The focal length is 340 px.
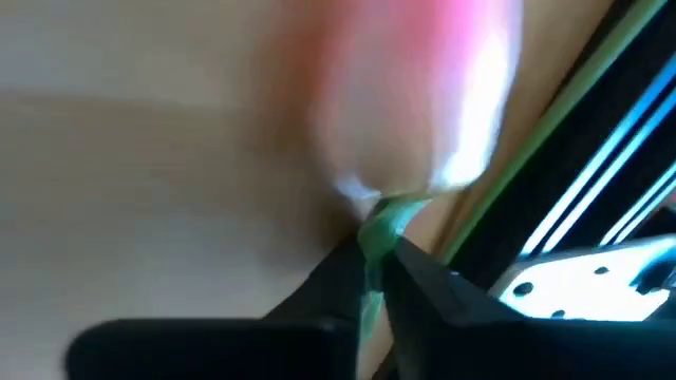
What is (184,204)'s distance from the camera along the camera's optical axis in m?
0.082

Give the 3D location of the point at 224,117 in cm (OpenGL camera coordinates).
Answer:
(-2.5, 1.5, -7.4)

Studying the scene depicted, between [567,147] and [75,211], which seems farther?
[567,147]

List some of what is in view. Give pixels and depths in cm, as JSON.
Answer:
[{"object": "pink tulip", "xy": [416, 90], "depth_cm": 7.5}]

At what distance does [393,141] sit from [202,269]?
6.3cm

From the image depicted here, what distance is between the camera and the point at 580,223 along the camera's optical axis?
0.394 ft

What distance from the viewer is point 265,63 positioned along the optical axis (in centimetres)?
7.1

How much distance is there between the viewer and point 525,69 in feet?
0.305

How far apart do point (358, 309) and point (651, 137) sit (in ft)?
0.365

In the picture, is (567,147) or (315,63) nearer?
(315,63)

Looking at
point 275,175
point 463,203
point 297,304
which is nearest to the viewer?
point 297,304

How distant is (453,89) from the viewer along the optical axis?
7.4 cm

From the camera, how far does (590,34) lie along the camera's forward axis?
0.095 meters

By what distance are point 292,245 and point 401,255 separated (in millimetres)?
35

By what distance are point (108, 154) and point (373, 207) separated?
63 mm

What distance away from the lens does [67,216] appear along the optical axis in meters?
0.074

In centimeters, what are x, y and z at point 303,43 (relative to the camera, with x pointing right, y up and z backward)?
(-0.7, 3.0, -7.1)

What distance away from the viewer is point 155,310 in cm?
9.7
